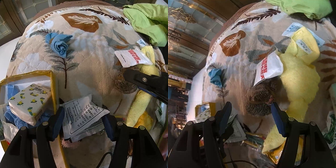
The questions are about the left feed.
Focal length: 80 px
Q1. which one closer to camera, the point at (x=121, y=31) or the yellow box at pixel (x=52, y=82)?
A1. Out of the point at (x=121, y=31) and the yellow box at pixel (x=52, y=82), closest to the camera is the yellow box at pixel (x=52, y=82).

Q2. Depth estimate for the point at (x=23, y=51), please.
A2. Relative to the camera, the point at (x=23, y=51) sits at a depth of 6.8 inches.

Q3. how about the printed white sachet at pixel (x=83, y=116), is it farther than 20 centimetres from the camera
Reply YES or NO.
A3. NO.

